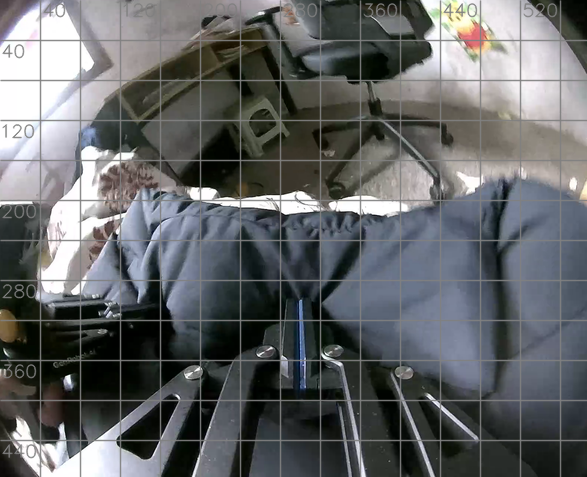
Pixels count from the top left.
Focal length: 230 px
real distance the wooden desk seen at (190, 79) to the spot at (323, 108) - 37.5 inches
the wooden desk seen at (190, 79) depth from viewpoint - 27.8 inches
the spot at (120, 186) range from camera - 16.4 inches
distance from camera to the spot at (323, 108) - 54.5 inches
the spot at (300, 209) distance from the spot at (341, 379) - 7.1 inches
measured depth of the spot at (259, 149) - 48.3 inches
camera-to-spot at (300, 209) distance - 8.9 inches
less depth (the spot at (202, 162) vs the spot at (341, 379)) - the spot at (341, 379)
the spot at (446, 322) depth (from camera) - 3.4 inches
